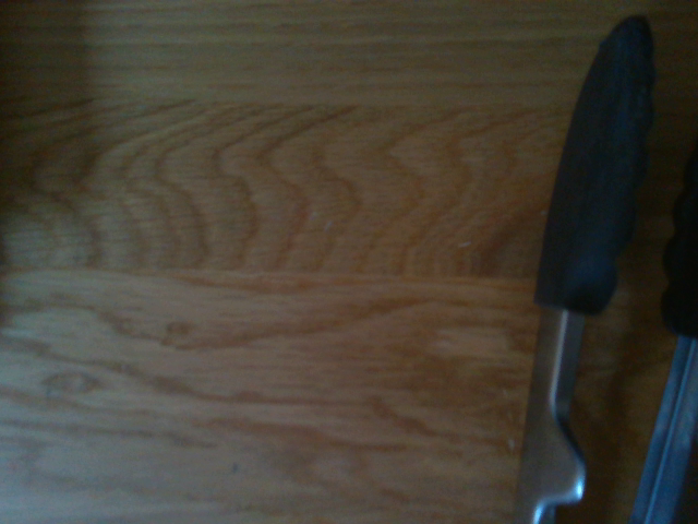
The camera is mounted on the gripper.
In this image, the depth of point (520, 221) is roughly 189mm.
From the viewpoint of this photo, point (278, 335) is 195mm away.
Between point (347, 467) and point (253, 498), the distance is 30mm.
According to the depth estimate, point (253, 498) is 200mm from the camera.
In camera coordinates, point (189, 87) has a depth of 187mm.
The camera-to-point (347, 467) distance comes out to 198mm.
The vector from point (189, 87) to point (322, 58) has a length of 38mm.
